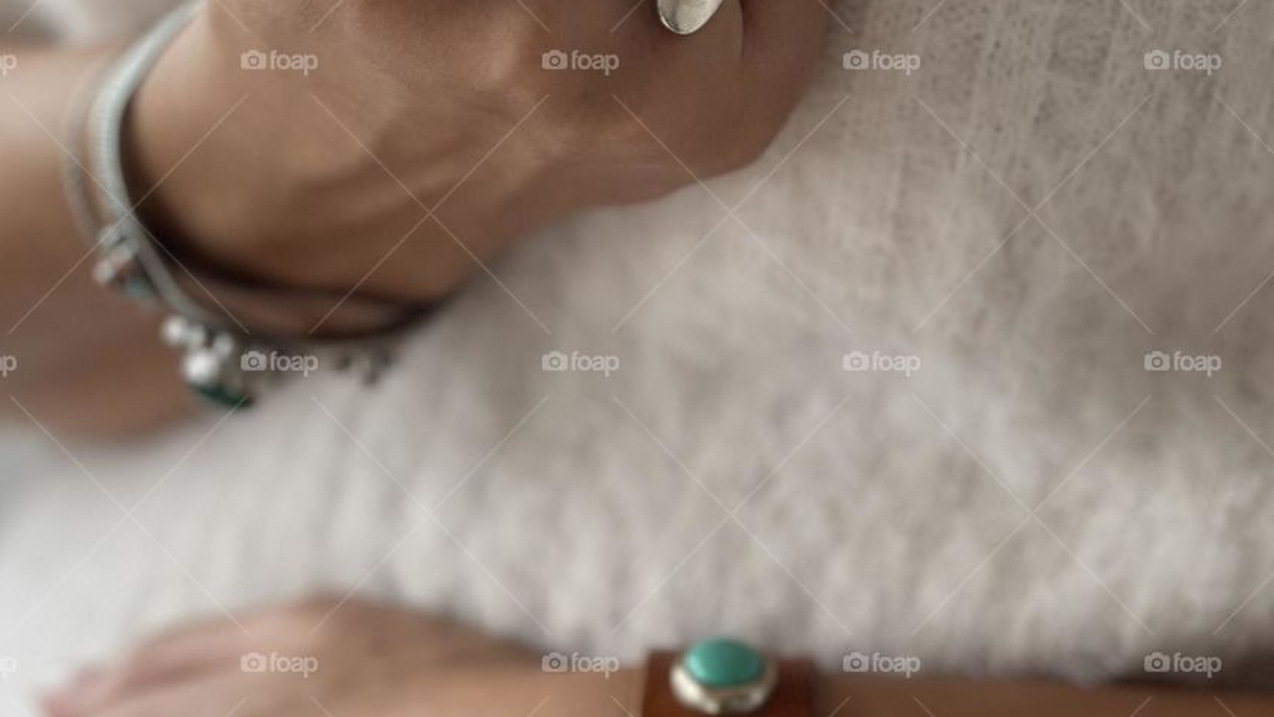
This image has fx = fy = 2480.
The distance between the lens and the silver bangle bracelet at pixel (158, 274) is 35.6 centimeters.
